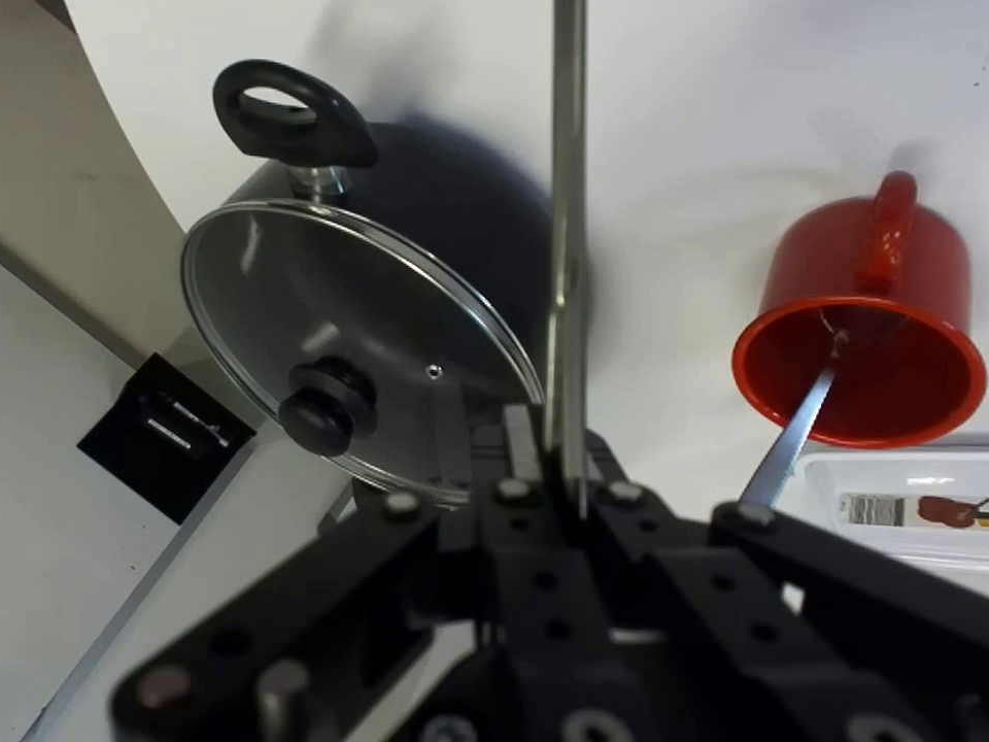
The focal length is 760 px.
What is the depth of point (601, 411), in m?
0.53
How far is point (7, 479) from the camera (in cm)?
112.1
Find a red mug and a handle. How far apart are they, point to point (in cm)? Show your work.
Red mug: pixel (871, 254), depth ≈ 29.9 cm
Handle: pixel (317, 135), depth ≈ 33.0 cm
Gap across the image ≈ 22.9 cm
Depth gap = 33.0 - 29.9 = 3.1 cm
Distance = √(gap across the image² + depth gap²) = √(22.9² + 3.1²) = 23.1 cm
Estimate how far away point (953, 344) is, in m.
0.30
